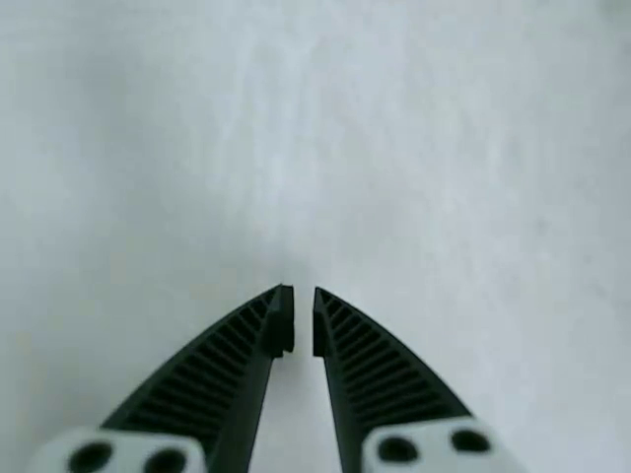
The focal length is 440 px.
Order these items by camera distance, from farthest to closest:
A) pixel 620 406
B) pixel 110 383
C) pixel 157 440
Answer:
1. pixel 110 383
2. pixel 620 406
3. pixel 157 440

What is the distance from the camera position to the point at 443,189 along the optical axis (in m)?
0.137

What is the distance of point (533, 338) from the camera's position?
0.131 m

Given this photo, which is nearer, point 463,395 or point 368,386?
point 368,386

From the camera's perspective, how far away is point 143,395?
8.7cm

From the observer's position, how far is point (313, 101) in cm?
14.5

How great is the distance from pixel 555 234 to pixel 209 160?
11.1 centimetres

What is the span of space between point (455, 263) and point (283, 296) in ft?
0.174

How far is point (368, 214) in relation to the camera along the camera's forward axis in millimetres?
141

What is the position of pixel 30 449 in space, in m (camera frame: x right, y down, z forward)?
(-0.104, 0.078, 0.162)

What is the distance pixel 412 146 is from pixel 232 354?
0.270 ft

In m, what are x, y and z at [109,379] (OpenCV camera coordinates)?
(-0.072, 0.051, 0.156)

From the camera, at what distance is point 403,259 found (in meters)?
0.138

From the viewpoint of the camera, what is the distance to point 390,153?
0.460 ft

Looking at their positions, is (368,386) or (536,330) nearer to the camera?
(368,386)

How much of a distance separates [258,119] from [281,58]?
21 mm

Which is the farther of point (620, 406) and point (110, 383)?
point (110, 383)

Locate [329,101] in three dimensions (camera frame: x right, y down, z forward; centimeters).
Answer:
(0.5, -4.4, 14.4)

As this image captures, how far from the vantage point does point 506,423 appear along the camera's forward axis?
0.131 meters

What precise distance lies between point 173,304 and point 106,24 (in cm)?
10.3

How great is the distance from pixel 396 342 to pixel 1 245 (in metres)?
0.151

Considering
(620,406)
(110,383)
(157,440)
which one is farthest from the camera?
(110,383)

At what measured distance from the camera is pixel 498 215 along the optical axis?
133 millimetres
